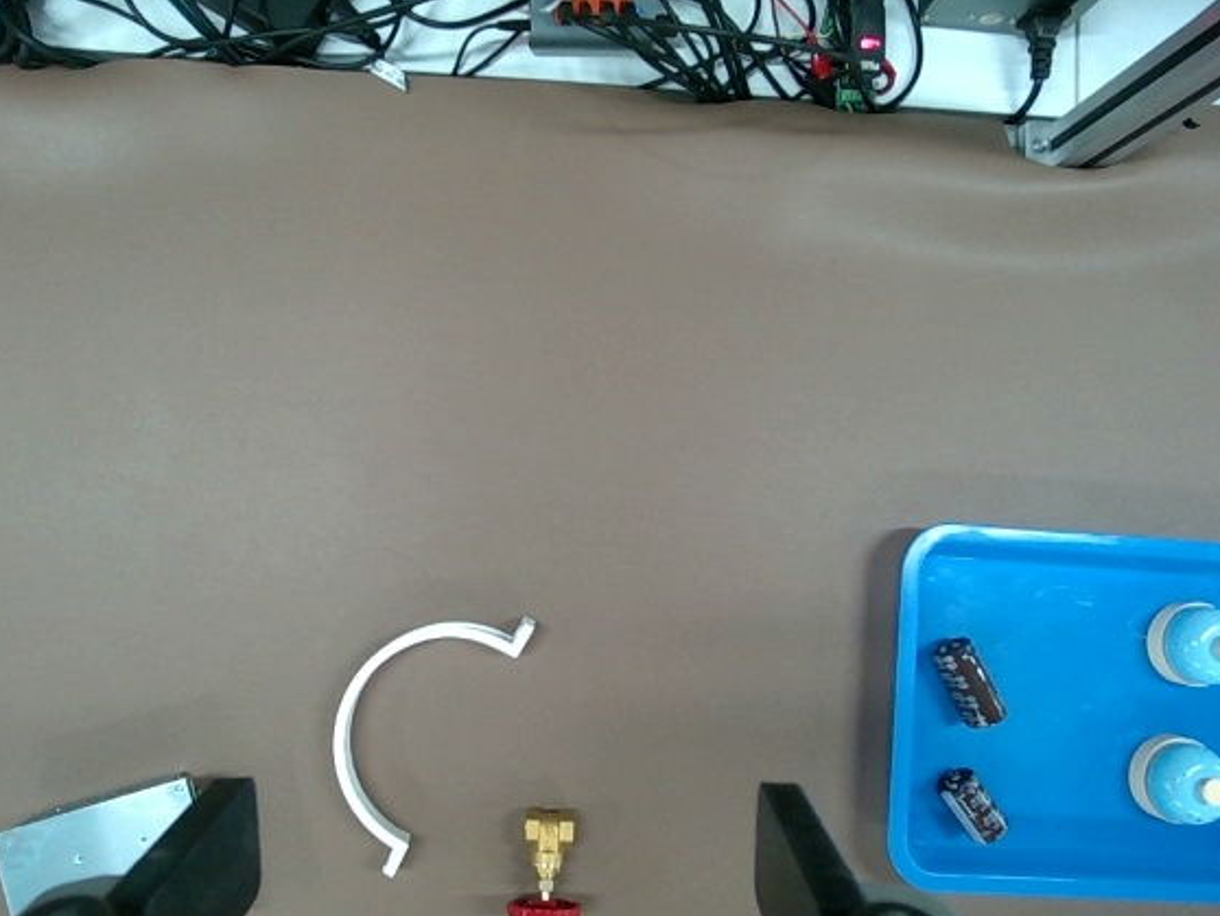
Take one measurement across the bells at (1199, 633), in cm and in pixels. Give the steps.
Actual size ≈ 6.2 cm
Edge pixels: (1199, 602), (1199, 685)
Size in the image = 685 − 602 = 83 px
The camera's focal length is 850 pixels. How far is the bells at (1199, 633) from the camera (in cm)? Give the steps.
Depth = focal length × actual size / size in the image = 850 × 6.2 / 83 = 63.5 cm
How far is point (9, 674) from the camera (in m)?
0.586
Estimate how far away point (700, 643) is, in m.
0.624
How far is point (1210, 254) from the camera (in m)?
0.671
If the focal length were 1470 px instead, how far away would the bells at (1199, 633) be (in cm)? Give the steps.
Depth = focal length × actual size / size in the image = 1470 × 6.2 / 83 = 109.8 cm
